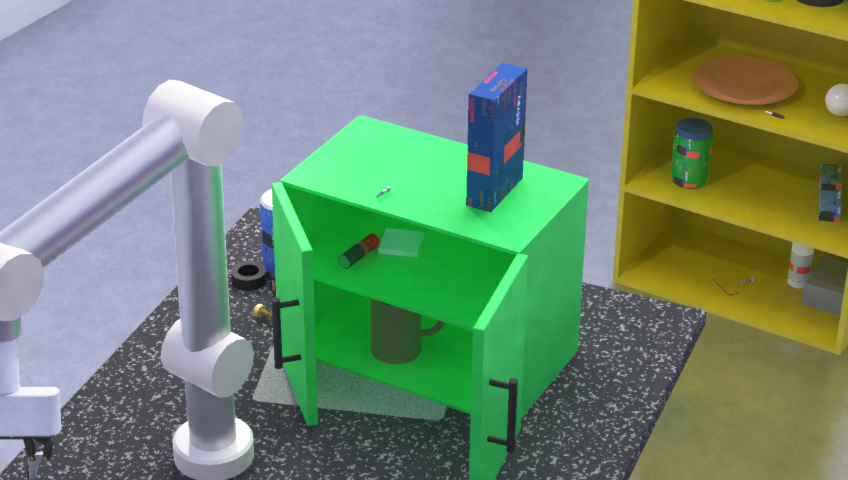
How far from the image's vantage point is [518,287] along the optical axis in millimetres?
2323

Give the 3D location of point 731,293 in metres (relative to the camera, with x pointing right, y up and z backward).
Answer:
(0.731, -0.127, -4.438)

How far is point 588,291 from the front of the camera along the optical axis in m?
2.774

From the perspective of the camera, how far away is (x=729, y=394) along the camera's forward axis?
13.537 feet

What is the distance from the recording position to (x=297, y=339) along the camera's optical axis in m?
2.468

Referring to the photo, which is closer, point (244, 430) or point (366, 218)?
point (244, 430)

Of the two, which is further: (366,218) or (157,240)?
(157,240)

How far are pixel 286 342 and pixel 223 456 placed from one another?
0.227 meters

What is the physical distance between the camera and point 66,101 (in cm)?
524.9

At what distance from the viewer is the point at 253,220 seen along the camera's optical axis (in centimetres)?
293.5

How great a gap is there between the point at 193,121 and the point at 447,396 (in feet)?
2.032

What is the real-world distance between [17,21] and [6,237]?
12.127 feet

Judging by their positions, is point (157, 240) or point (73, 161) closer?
point (157, 240)

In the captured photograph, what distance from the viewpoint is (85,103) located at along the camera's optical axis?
5.240 m

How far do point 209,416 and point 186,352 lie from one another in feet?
0.323

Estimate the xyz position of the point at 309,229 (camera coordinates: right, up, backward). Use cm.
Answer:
(-15.9, 1.5, -258.9)

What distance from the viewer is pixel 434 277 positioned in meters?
2.543

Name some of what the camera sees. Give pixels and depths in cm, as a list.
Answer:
- tile (401, 242): 260.2 cm
- box (496, 136): 237.1 cm
